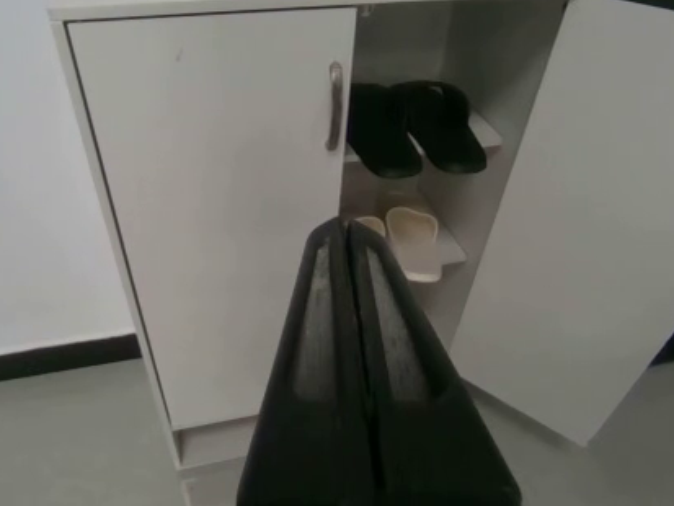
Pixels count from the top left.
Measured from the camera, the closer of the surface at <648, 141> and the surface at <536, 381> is the surface at <648, 141>.
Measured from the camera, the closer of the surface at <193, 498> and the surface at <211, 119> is the surface at <211, 119>.
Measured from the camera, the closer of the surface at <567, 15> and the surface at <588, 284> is the surface at <567, 15>.
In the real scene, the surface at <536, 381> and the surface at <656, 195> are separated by 30cm, point to point.
